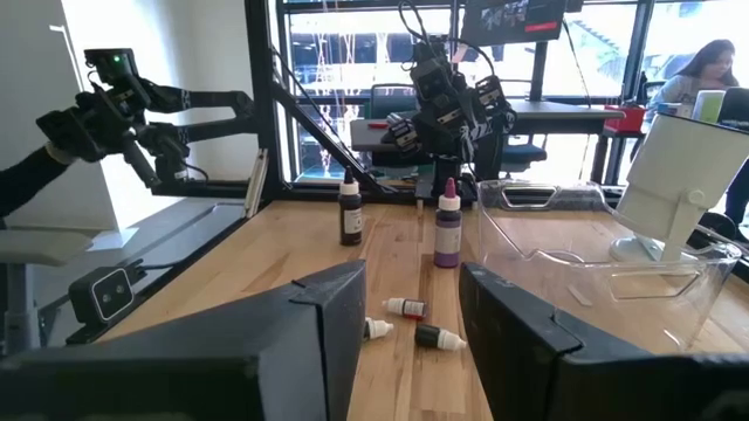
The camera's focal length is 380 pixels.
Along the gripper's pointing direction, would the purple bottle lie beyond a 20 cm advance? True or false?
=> True.
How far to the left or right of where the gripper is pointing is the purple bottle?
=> Right: 7.6 cm.
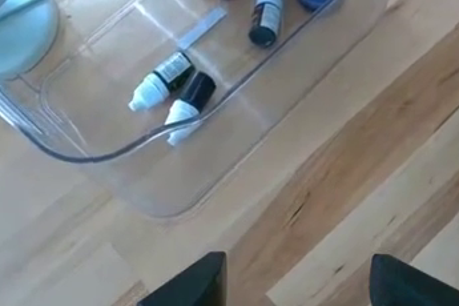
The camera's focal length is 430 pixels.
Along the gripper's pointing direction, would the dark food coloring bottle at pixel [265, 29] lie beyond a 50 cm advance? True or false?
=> False.
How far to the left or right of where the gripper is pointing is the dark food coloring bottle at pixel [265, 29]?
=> Left: 1.2 cm.
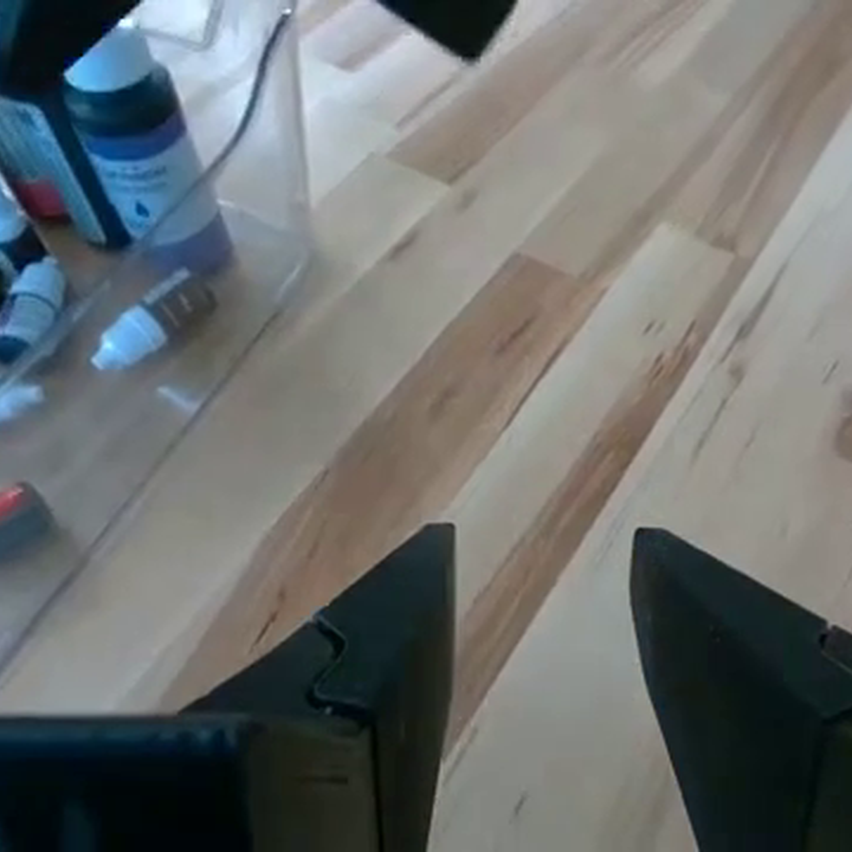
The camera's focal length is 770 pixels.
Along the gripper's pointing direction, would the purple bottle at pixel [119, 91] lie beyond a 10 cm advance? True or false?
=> True.
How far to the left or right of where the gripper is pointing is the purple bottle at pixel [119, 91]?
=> Left: 12.5 cm.
